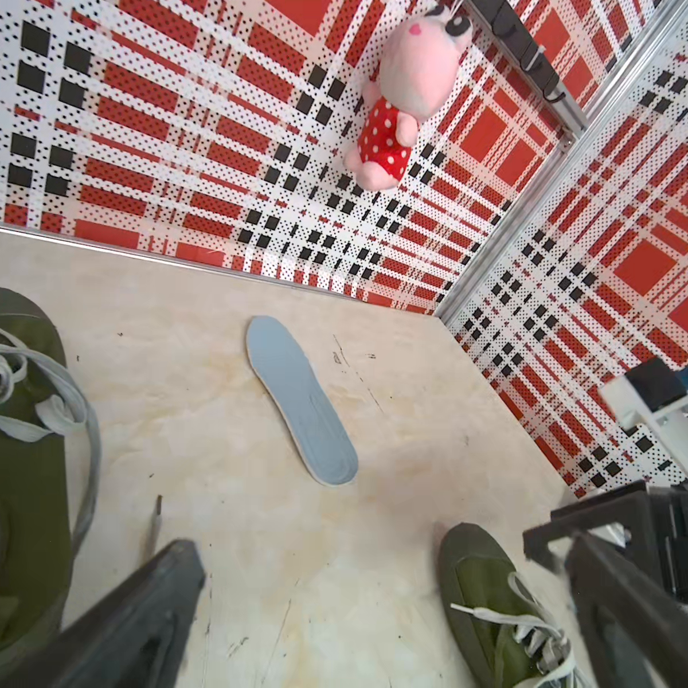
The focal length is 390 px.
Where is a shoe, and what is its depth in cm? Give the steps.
Location: (516, 648)
Endpoints: (459, 646), (530, 594)
Span in the image = sqrt((530 - 459)**2 + (646 - 594)**2) = 88 px
True span ~ 7.5 cm
Depth = focal length * true span / span in the image = 390 * 7.5 / 88 = 33.2 cm
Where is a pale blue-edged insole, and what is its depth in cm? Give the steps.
Location: (279, 362)
Endpoints: (255, 316), (345, 483)
Span in the image = sqrt((345 - 255)**2 + (483 - 316)**2) = 190 px
True span ~ 23.1 cm
Depth = focal length * true span / span in the image = 390 * 23.1 / 190 = 47.4 cm
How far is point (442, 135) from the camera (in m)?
0.628
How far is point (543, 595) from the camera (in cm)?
45.1
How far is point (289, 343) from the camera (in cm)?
50.9
